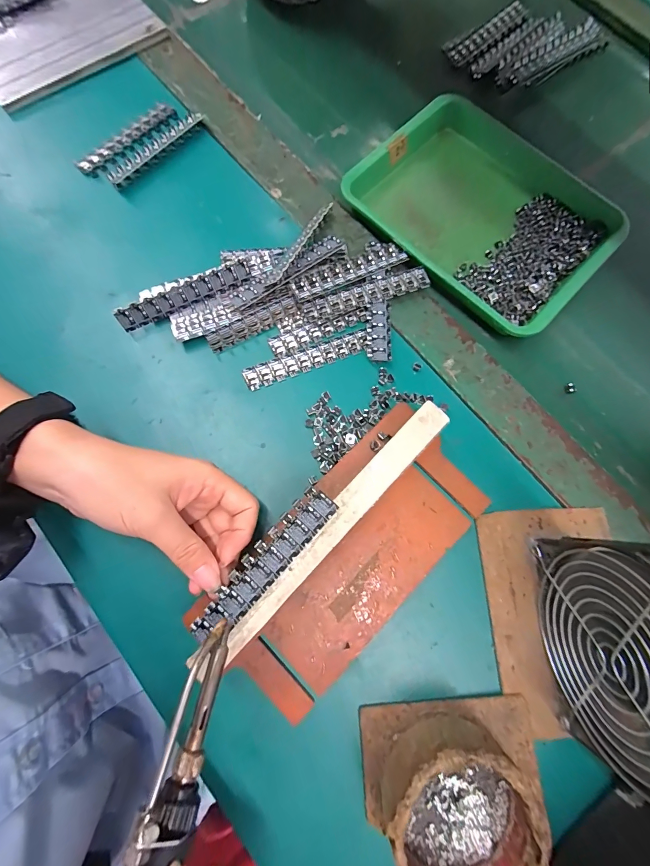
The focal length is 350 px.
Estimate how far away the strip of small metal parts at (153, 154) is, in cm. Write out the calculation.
Edge pixels: (109, 181), (199, 113)
Actual size: about 10.5 cm
Apparent size = sqrt((199 - 109)^2 + (181 - 113)^2) = 113 px
Distance from the camera = focal length * actual size / apparent size = 350 * 10.5 / 113 = 32.5 cm
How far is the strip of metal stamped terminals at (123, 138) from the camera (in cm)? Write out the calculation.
Edge pixels: (79, 170), (173, 107)
Actual size: about 10.6 cm
Apparent size = sqrt((173 - 79)^2 + (170 - 107)^2) = 113 px
Distance from the camera = focal length * actual size / apparent size = 350 * 10.6 / 113 = 32.8 cm
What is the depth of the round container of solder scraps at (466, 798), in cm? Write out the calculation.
Edge pixels: (381, 797), (542, 798)
Actual size: about 9.2 cm
Apparent size = sqrt((542 - 381)^2 + (798 - 797)^2) = 161 px
Distance from the camera = focal length * actual size / apparent size = 350 * 9.2 / 161 = 20.0 cm
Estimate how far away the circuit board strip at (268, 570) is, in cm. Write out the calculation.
Edge pixels: (324, 494), (196, 640)
Actual size: about 11.6 cm
Apparent size = sqrt((324 - 196)^2 + (640 - 494)^2) = 194 px
Distance from the camera = focal length * actual size / apparent size = 350 * 11.6 / 194 = 20.9 cm
